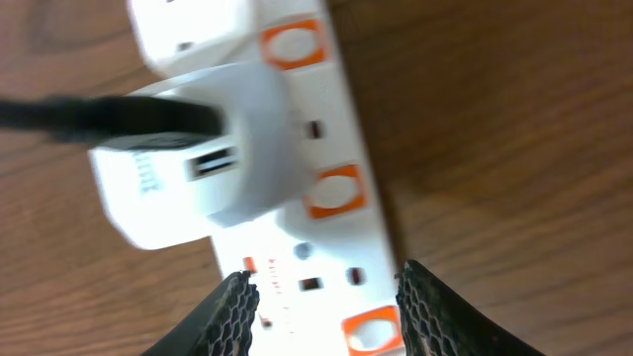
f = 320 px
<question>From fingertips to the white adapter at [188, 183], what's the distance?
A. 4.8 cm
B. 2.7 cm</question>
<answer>A</answer>
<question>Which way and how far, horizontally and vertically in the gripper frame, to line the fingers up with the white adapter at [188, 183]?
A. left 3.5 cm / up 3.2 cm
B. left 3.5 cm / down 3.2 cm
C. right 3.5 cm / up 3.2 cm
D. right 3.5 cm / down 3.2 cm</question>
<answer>A</answer>
